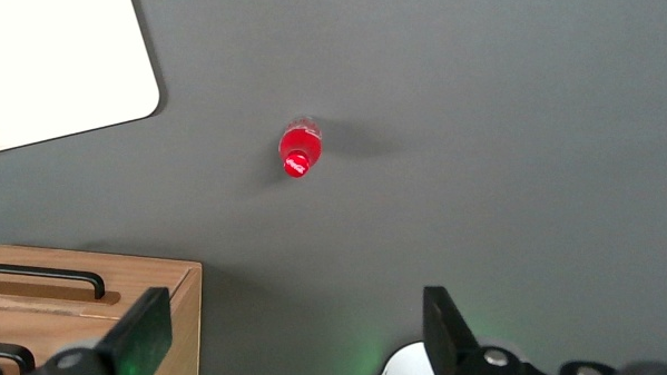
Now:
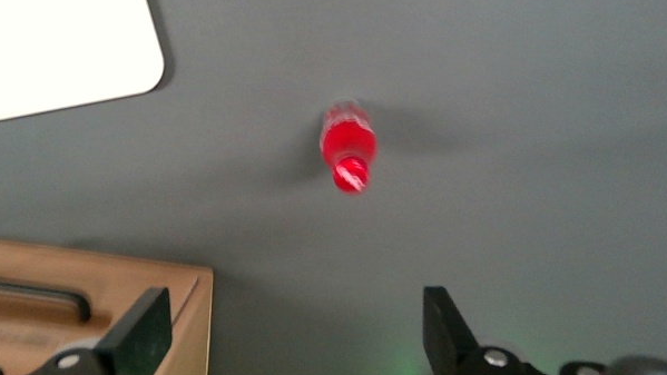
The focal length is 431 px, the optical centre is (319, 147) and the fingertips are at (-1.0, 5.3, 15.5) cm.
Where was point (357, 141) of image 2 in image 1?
[303, 142]
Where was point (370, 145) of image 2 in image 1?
[314, 145]
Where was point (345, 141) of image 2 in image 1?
[294, 142]
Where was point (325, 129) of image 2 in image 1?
[282, 137]
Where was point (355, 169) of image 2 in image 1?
[300, 161]
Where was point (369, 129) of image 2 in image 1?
[314, 135]
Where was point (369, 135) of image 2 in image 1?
[314, 138]
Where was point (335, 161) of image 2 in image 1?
[285, 158]
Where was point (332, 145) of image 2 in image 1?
[285, 146]
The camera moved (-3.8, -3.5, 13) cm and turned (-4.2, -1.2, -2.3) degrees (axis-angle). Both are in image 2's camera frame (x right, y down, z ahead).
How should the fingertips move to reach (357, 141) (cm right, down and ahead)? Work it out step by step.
Match in image 1: (303, 142)
Lens distortion: small
Without the rotation = (303, 142) rotated by (4.2, 1.2, 2.3) degrees = (313, 110)
Disparity in x = 313 - 357 = -44 px
Pixels from centre = 313 - 319 = -6 px
Depth = (focal length * move right - pixels from centre * move ahead) / disparity = (431 * (-3.8) - (-6) * 13) / (-44) = (-1637.8 - (-78)) / (-44) = -1559.8 / (-44) = 35.4 cm
Right of the camera = (x - centre x) * depth / focal length = (357 - 319) * 35.4 / 431 = 3.1 cm
Down from the camera = (y - centre y) * depth / focal length = (141 - 147) * 35.4 / 431 = -0.5 cm
From the fingertips = (right, down, depth) - fingertips = (3.1, -0.5, 35.4) - (-1.0, 5.3, 15.5) = (4.1, -5.8, 19.9) cm
Would closing now pinch that exact spot? no
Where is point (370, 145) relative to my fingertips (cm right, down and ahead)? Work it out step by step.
Match in image 1: (314, 145)
Lens distortion: small
Without the rotation = (314, 145) rotated by (4.2, 1.2, 2.3) degrees = (324, 113)
Disparity in x = 324 - 370 = -46 px
Pixels from centre = 324 - 319 = 5 px
Depth = (focal length * move right - pixels from centre * move ahead) / disparity = (431 * (-3.8) - 5 * 13) / (-46) = (-1637.8 - 65) / (-46) = -1702.8 / (-46) = 37.0 cm
Right of the camera = (x - centre x) * depth / focal length = (370 - 319) * 37.0 / 431 = 4.4 cm
Down from the camera = (y - centre y) * depth / focal length = (145 - 147) * 37.0 / 431 = -0.2 cm
From the fingertips = (right, down, depth) - fingertips = (4.4, -0.2, 37.0) - (-1.0, 5.3, 15.5) = (5.4, -5.5, 21.5) cm
Would closing now pinch that exact spot? no
